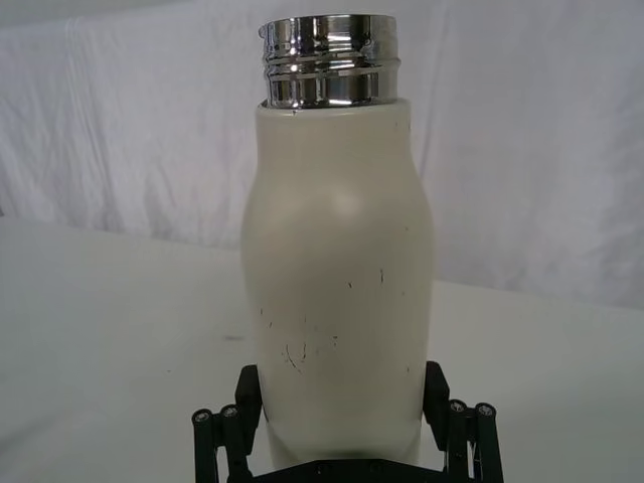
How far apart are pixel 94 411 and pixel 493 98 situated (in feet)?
1.482

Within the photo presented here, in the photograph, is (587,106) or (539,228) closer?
(587,106)

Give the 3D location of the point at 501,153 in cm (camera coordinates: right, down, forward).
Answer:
(18.6, -10.0, 41.8)

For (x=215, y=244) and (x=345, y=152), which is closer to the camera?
(x=345, y=152)

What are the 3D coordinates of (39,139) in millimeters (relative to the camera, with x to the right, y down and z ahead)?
(-496, -189, 681)

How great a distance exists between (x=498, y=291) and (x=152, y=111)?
1.711ft

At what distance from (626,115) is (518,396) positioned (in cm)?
28.5

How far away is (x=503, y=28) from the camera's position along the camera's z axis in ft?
1.234

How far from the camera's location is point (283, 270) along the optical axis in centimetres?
11.9

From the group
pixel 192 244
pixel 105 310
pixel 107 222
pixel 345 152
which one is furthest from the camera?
pixel 107 222

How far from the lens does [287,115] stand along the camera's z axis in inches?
4.25

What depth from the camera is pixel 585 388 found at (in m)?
0.287

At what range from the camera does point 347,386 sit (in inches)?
5.24

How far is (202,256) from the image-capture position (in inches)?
22.06

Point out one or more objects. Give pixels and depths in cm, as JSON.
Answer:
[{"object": "thermos", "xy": [338, 292], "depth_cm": 11.8}]

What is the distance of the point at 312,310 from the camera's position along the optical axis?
0.122m

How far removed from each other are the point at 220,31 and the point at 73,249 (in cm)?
39.5

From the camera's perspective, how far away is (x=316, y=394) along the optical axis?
13.6 cm
